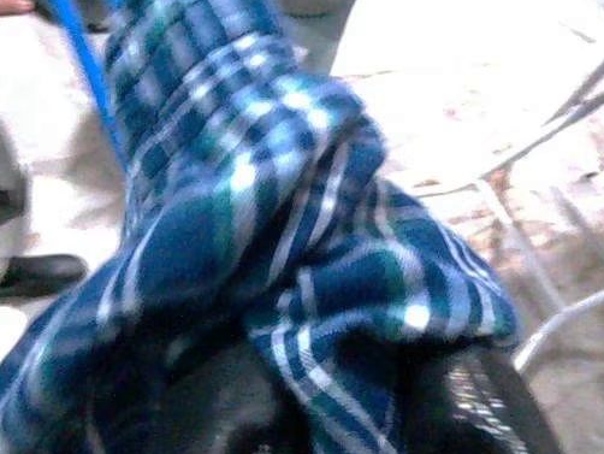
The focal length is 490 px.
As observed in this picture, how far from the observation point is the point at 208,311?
67 millimetres

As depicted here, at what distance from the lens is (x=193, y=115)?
109 mm

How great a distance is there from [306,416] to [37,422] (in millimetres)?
43

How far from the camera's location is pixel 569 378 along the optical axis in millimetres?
1043

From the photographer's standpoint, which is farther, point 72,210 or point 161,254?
point 72,210

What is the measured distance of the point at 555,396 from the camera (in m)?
1.010

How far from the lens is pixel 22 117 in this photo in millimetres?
909

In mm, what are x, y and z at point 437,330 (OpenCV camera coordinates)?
(17, 13, 62)

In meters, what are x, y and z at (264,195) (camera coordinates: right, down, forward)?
(-0.005, -0.004, 0.066)

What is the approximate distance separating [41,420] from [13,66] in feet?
3.542

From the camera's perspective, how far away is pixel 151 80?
4.78 inches

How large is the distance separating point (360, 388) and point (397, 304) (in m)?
0.012

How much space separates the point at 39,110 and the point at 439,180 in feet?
2.892

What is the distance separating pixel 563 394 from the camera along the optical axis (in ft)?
3.343

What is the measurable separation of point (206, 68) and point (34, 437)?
81 millimetres

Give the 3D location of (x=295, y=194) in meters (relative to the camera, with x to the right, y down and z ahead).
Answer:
(-0.001, -0.004, 0.069)

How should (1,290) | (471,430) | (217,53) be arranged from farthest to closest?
(1,290), (217,53), (471,430)

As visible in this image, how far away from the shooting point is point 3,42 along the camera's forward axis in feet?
3.158

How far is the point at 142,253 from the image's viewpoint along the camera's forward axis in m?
0.065

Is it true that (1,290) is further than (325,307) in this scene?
Yes

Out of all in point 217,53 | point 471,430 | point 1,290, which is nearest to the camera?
point 471,430
